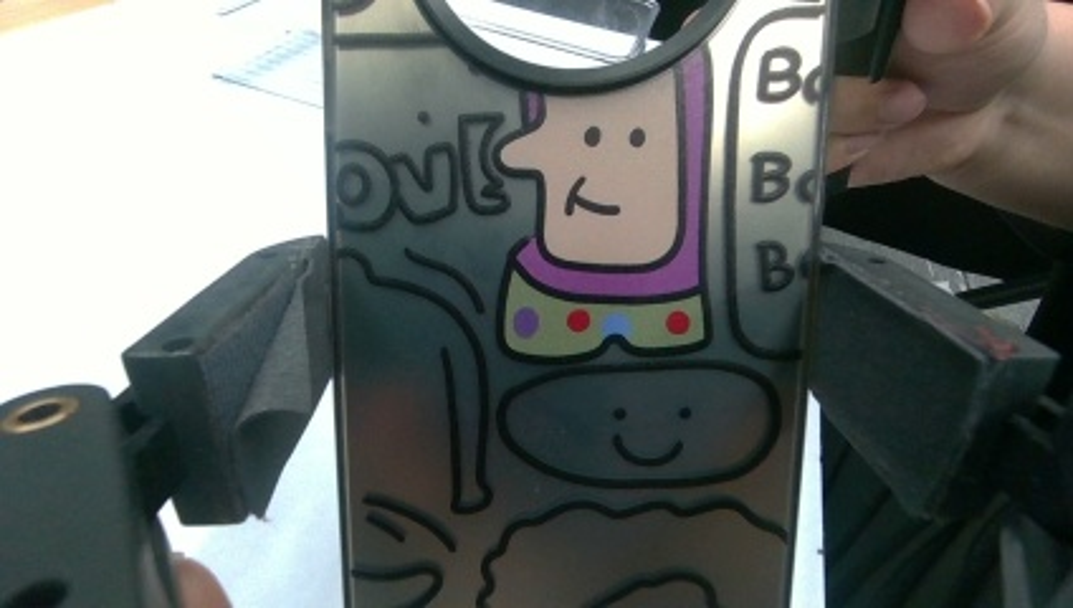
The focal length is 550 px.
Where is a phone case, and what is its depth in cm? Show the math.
Position in the image: (570, 206)
Edge pixels: (335, 304), (806, 304)
Size in pixels = 806 - 335 = 471 px
Physical size ≈ 7.4 cm
Distance = focal length * physical size / size in pixels = 550 * 7.4 / 471 = 8.6 cm
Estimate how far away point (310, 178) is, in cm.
27.9
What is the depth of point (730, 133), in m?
0.085
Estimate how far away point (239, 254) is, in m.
0.236
